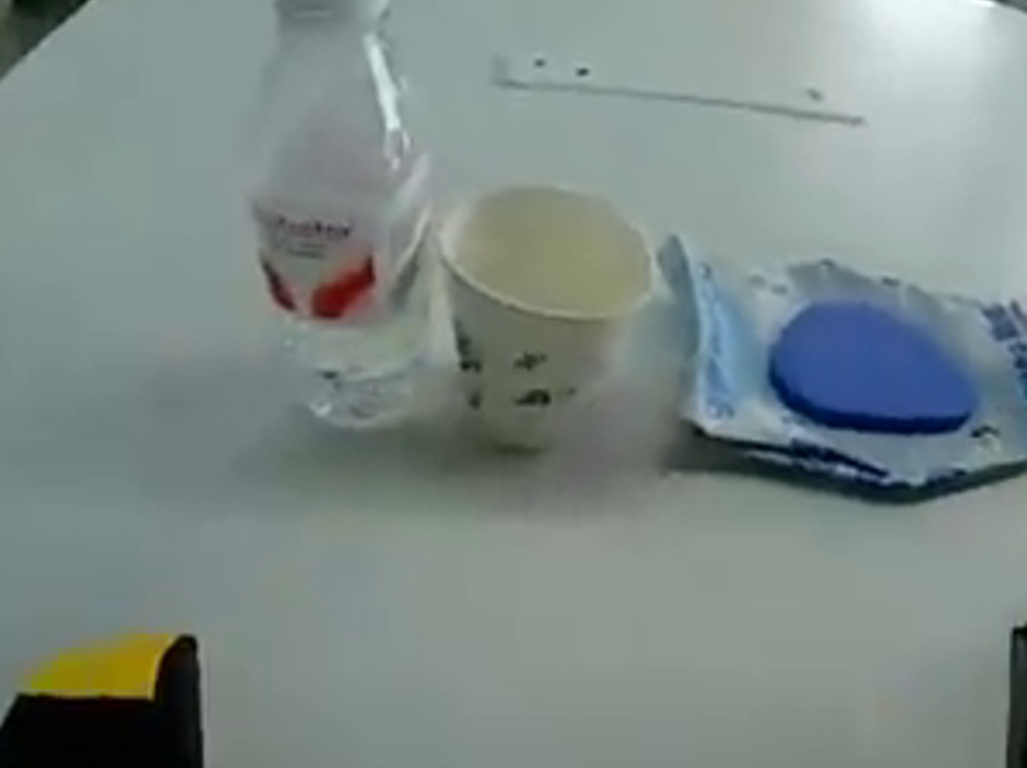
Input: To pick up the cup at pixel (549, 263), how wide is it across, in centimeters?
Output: 6.3 cm
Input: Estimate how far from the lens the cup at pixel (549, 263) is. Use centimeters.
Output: 26.1 cm
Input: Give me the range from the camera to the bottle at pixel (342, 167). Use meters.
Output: 0.193 m
